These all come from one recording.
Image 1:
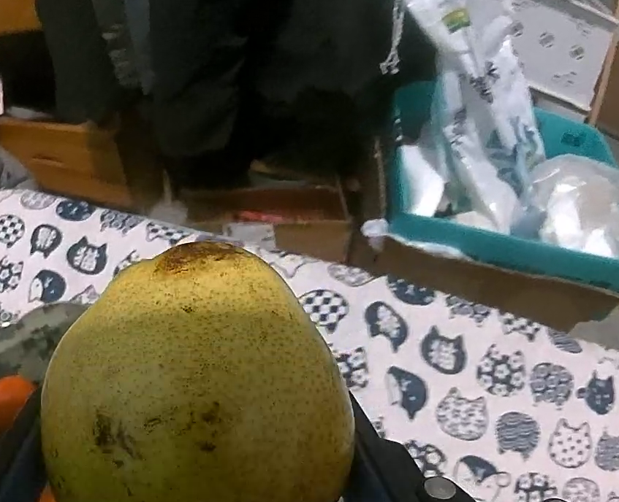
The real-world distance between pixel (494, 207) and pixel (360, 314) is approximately 10.5 in.
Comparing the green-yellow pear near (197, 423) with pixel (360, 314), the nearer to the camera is the green-yellow pear near (197, 423).
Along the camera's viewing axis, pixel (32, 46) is 29.1 in out.
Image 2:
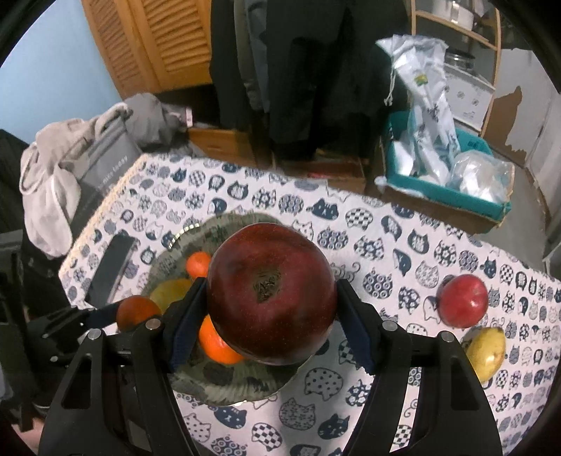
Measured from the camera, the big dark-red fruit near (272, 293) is 3.2 in away.
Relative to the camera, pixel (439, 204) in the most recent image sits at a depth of 14.1 in.
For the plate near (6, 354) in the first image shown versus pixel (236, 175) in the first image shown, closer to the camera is the plate near (6, 354) in the first image shown.
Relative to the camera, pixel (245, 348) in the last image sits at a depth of 3.3 in.
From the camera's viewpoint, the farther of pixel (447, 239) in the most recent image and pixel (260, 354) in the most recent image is pixel (447, 239) in the most recent image.
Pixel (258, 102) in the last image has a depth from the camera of 19.6 in.
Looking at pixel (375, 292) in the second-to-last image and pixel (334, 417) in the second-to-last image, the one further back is pixel (375, 292) in the second-to-last image.
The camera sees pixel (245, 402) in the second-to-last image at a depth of 2.8 in.
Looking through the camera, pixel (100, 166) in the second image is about 16.7 in away.
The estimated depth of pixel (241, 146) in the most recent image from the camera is 30.9 in.
